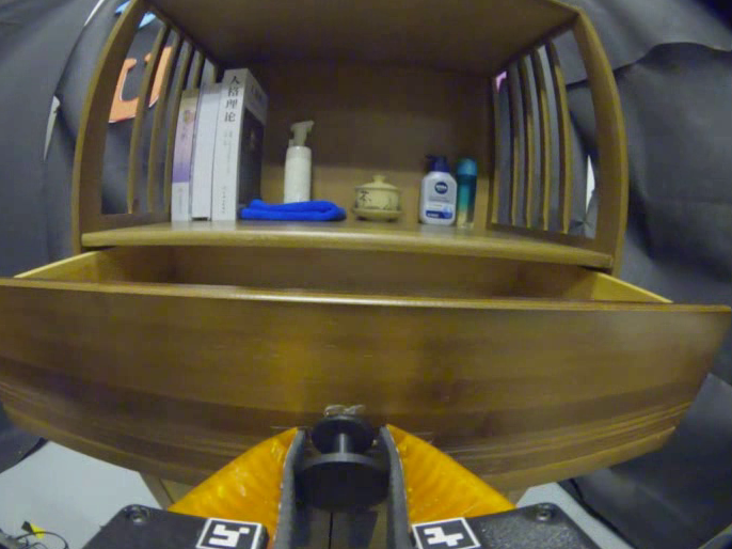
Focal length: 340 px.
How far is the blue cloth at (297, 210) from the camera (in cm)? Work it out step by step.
Real size ≈ 14.4 cm
Opposite edges: (242, 210), (345, 211)
Size in pixels = sqrt((345 - 242)^2 + (211 - 210)^2) = 103 px
Depth = focal length * real size / size in pixels = 340 * 14.4 / 103 = 47.5 cm
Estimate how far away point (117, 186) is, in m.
0.775
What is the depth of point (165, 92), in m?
0.345
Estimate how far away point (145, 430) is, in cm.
14.3
